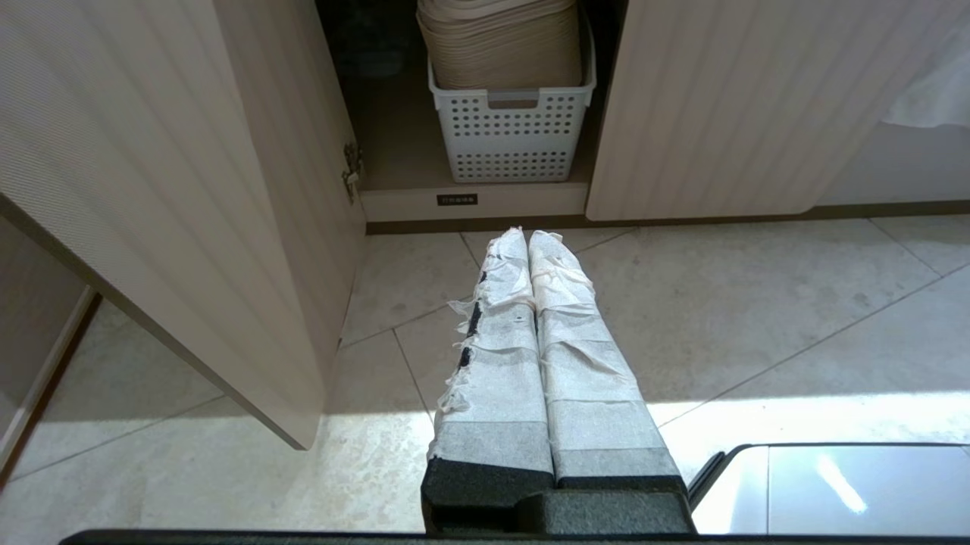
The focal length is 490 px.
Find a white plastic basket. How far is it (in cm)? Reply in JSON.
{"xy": [510, 144], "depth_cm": 84.6}
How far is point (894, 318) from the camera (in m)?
0.816
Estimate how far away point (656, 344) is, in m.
0.808
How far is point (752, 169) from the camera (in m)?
0.801
